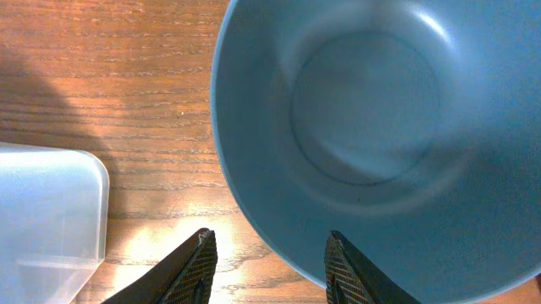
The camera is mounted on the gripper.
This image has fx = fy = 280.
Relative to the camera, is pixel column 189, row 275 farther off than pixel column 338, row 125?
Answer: No
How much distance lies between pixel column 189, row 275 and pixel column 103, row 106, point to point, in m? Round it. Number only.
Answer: 0.13
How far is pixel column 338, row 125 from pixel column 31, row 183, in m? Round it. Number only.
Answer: 0.19
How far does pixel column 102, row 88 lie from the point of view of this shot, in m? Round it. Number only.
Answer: 0.16
